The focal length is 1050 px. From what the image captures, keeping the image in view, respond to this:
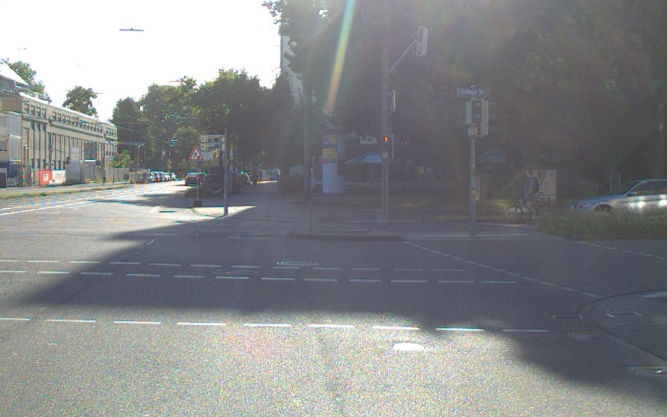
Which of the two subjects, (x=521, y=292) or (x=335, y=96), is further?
(x=335, y=96)

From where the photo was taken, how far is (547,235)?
81.7 ft

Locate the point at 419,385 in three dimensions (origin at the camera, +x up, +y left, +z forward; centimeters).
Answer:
(-129, -66, 816)

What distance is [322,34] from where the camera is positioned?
4876cm

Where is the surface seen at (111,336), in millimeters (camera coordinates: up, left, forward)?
(-1196, 2174, 10317)

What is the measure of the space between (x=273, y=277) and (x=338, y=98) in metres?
34.4

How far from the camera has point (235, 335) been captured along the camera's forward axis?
34.5ft

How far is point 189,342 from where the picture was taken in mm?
9968

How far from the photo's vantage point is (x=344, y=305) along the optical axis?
13.1 m

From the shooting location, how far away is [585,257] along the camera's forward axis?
802 inches

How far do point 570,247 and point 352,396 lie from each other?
15.7m

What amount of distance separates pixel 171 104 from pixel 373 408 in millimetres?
72516

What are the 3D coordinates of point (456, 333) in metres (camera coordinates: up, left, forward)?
(-1.24, -1.28, 11.08)

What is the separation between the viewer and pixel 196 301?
43.9 feet

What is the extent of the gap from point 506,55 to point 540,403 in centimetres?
3615

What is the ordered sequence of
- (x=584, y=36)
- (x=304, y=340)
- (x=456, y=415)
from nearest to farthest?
1. (x=456, y=415)
2. (x=304, y=340)
3. (x=584, y=36)

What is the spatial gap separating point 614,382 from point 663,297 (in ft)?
19.2

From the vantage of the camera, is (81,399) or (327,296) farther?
(327,296)

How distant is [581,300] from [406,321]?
3351 mm

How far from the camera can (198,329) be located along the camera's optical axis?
10853 mm

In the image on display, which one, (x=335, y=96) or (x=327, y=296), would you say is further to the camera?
(x=335, y=96)

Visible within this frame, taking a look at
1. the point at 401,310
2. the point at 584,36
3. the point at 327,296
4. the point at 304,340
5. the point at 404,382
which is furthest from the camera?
the point at 584,36

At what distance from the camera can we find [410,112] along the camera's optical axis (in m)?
44.9
